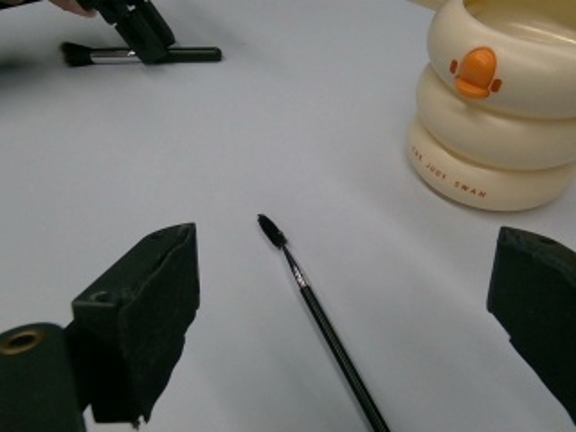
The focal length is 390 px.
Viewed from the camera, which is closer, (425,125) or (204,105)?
(425,125)

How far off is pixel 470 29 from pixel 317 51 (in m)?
0.219

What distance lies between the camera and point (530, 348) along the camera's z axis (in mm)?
80

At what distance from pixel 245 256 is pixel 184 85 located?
0.651 feet

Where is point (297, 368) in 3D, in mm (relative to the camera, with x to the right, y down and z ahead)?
(5, 68, 175)

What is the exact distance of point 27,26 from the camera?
44.2cm

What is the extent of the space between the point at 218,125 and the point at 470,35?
188 millimetres

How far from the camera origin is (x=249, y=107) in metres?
0.317

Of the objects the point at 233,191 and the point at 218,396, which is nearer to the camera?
the point at 218,396

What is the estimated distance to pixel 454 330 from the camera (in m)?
0.180

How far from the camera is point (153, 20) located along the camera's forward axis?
0.342m

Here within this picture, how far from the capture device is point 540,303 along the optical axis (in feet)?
0.253

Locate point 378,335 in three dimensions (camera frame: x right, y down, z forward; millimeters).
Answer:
(43, 56, 181)

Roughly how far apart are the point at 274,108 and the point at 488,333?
8.72 inches

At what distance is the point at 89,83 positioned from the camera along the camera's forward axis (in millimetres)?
357

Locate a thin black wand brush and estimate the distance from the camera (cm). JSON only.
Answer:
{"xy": [321, 315], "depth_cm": 18.7}

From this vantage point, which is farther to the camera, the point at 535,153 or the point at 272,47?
the point at 272,47

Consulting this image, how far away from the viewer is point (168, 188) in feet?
0.853
